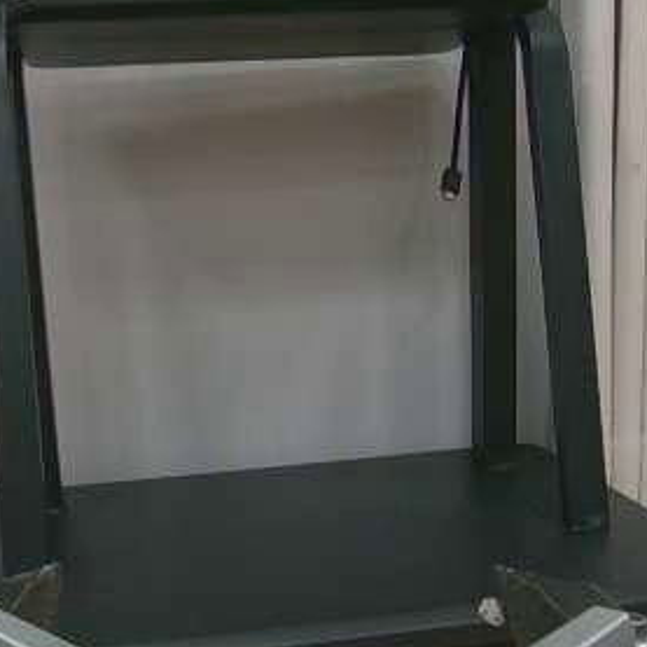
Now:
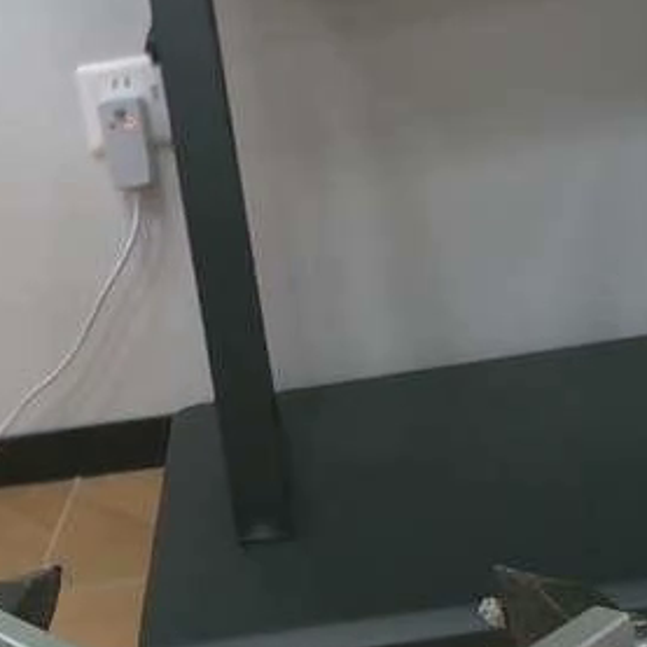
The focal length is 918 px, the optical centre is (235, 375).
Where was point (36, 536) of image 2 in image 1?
out of view
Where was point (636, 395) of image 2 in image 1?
[353, 499]
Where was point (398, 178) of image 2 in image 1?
[180, 314]
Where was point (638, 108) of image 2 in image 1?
[372, 275]
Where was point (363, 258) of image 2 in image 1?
[149, 377]
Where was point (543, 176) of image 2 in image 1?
[297, 322]
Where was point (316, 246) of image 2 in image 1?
[110, 364]
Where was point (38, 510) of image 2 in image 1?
out of view
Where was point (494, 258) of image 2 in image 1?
[257, 385]
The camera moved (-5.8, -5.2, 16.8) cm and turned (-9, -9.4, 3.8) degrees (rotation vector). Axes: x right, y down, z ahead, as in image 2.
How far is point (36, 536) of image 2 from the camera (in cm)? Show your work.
Same point in image 1: out of view, so can't triangulate
Depth by eye: about 93.1 cm
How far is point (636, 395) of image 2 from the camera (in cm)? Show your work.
Same point in image 1: (353, 499)
Lens distortion: small
Corrected for the turn = (353, 499) rotated by (9, 9.4, -3.8) degrees = (513, 342)
Parallax in x = 513 - 636 = -123 px
Pixels from centre = 513 - 235 = 278 px
Depth = (focal length * move right - pixels from centre * move ahead) / parallax = (918 * (-5.8) - 278 * 16.8) / (-123) = (-5324.4 - 4670.4) / (-123) = -9994.8 / (-123) = 81.3 cm
